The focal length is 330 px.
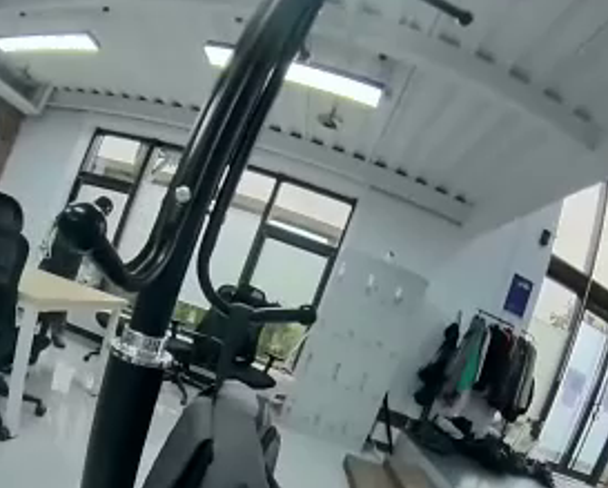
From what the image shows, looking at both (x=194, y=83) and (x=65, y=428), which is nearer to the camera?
(x=65, y=428)

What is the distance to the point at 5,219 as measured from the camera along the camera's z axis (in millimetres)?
1211

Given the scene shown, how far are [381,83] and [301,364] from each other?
2329 mm

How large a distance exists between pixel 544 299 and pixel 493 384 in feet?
5.497

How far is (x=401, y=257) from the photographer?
11.946 feet

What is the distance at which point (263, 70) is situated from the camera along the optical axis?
0.939 feet

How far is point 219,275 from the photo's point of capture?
384.3 cm

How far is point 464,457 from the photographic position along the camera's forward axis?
2729mm

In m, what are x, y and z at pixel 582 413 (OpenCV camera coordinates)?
(4.011, 2.046, 3.567)

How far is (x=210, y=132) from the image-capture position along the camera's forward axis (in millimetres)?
256

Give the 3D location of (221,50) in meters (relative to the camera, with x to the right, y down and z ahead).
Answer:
(-0.509, -1.292, 2.185)

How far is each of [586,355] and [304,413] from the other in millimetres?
4092

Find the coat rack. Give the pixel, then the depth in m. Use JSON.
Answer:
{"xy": [128, 420], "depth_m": 0.220}

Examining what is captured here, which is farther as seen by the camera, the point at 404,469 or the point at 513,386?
the point at 513,386

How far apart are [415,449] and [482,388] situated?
3.190 feet

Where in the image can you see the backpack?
[206, 473]

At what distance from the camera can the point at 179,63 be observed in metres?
3.071

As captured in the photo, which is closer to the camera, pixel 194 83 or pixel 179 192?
pixel 179 192

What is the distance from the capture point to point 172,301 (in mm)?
256
